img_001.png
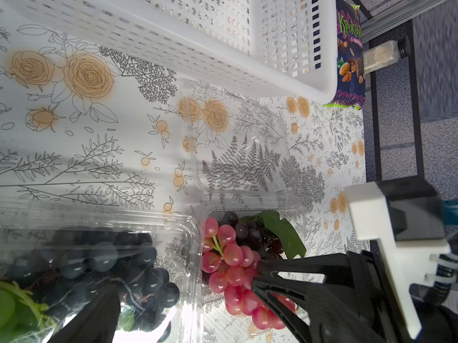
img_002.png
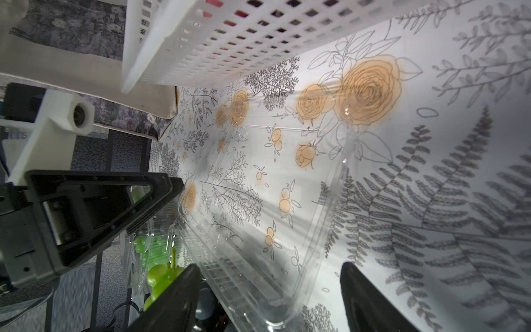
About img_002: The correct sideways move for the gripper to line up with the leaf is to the right.
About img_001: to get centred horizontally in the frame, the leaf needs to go right.
